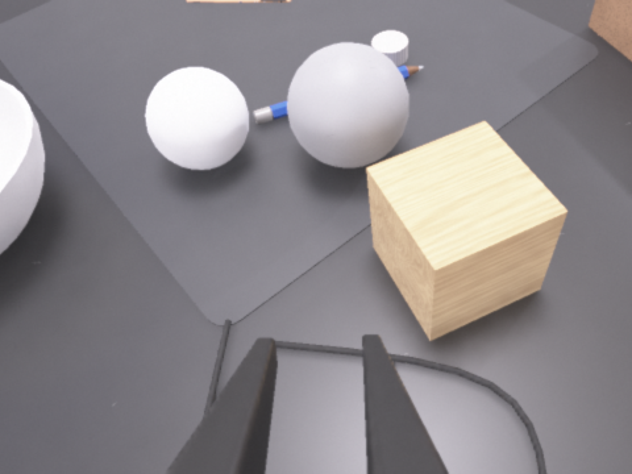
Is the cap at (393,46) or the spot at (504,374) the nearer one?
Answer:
the spot at (504,374)
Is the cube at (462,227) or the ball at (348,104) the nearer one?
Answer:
the cube
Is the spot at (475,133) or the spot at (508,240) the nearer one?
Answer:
the spot at (508,240)
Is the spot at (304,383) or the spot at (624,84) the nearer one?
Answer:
the spot at (304,383)
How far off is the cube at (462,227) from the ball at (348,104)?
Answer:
9.3 centimetres
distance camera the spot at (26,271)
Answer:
31.9 centimetres
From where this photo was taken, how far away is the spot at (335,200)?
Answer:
32.0 centimetres
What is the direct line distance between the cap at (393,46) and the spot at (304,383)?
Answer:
23.1 centimetres
